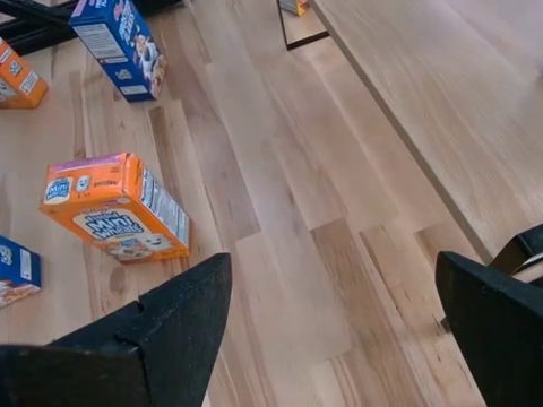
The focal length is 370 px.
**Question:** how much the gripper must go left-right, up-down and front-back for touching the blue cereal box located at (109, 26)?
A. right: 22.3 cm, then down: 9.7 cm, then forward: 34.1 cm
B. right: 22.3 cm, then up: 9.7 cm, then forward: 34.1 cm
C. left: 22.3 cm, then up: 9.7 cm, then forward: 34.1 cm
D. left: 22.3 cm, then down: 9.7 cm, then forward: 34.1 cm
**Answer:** C

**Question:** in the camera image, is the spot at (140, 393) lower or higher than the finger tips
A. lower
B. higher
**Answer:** A

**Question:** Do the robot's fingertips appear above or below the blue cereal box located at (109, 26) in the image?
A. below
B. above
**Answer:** A

